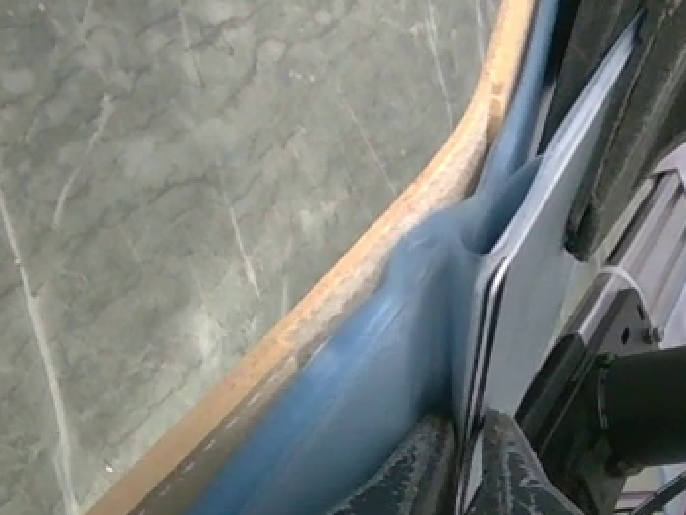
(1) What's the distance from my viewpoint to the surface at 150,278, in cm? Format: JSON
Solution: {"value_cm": 26.3}
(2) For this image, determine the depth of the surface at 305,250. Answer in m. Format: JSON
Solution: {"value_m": 0.316}
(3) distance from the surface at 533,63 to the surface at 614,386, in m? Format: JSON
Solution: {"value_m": 0.331}
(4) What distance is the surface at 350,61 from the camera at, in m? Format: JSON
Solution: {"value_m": 0.363}
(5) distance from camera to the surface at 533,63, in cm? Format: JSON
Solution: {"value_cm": 13.2}
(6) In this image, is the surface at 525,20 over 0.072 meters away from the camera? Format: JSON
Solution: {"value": true}
